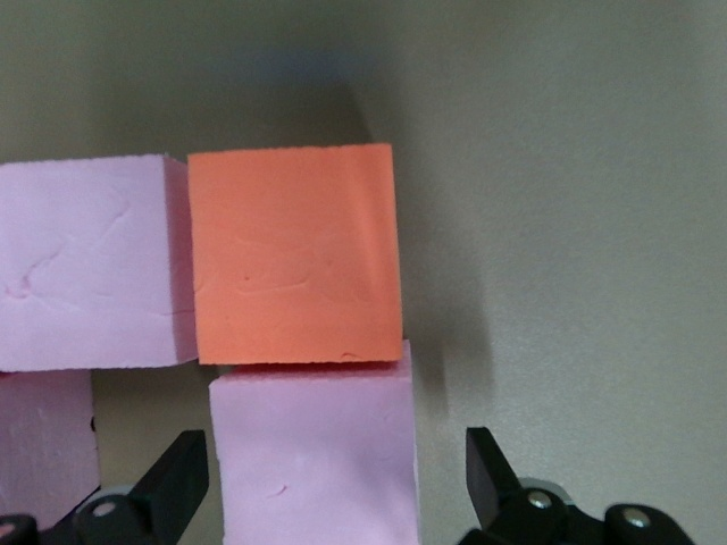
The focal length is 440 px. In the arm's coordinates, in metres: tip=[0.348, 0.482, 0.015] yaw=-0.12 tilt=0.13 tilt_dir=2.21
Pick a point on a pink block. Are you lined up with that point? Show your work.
Pink block: at (312, 454)
Going straight down, the gripper lands at: (337, 434)
Error right in the picture ≈ -0.001 m
Error up in the picture ≈ 0.009 m (measured parallel to the ground, though from here the point appears below the landing spot)
Picture right, in the arm's axes = (cos(yaw), sin(yaw)) = (cos(-0.12), sin(-0.12)) = (0.993, -0.120)
Picture up, in the arm's axes = (-sin(yaw), cos(yaw)) = (0.120, 0.993)
Move = error right · picture right + error up · picture up = -0.001 · (0.993, -0.120) + 0.009 · (0.120, 0.993) = (0.000, 0.009) m
New position = tip + move = (0.348, 0.482) + (0.000, 0.009) = (0.348, 0.491) m
Length of the move = √(0.000² + 0.009²) = 0.009 m
Lined up (within 0.02 m)? 0.009 < 0.02, so yes
